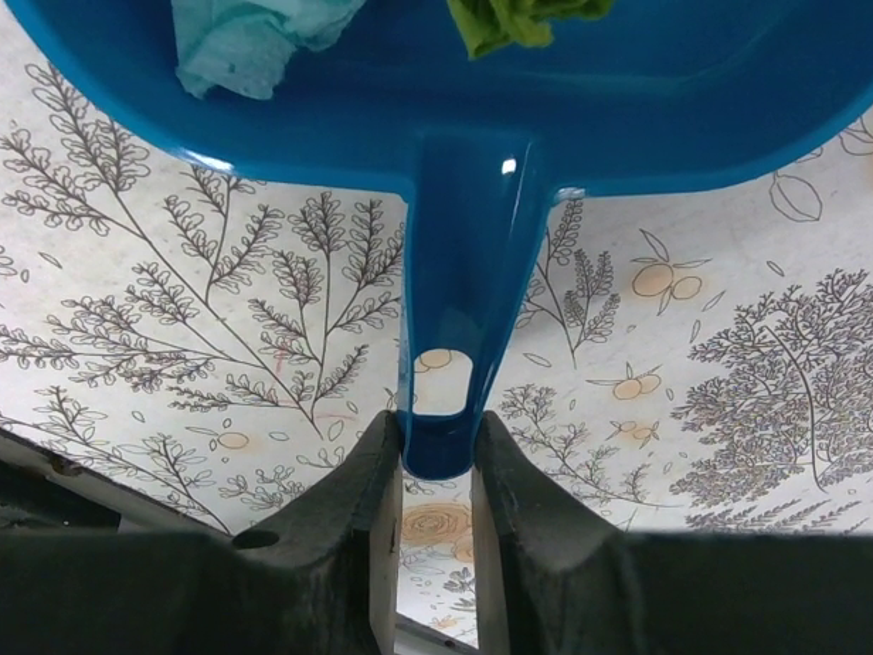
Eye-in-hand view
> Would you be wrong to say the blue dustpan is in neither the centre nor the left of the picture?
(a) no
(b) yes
(a) no
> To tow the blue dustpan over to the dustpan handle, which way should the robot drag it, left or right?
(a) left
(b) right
(a) left
